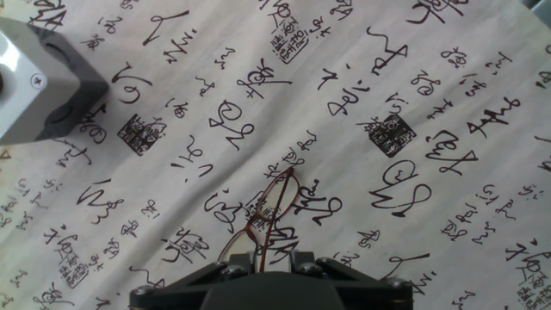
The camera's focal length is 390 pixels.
Prompt: what is distance of the surface at (x=462, y=80) to the camera
In inches, please. Answer in JSON.
Response: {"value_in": 12.8}

Prompt: what is distance of the surface at (x=380, y=185) to the camera
In inches, please. Answer in JSON.
Response: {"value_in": 13.5}

Prompt: what is distance of the surface at (x=421, y=277) to the camera
In inches, please. Answer in JSON.
Response: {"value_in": 13.8}

Prompt: what is distance of the surface at (x=143, y=41) to the camera
In inches, please. Answer in JSON.
Response: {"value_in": 13.9}

Prompt: what is distance of the surface at (x=367, y=54) to the camera
In inches, please. Answer in JSON.
Response: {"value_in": 13.0}

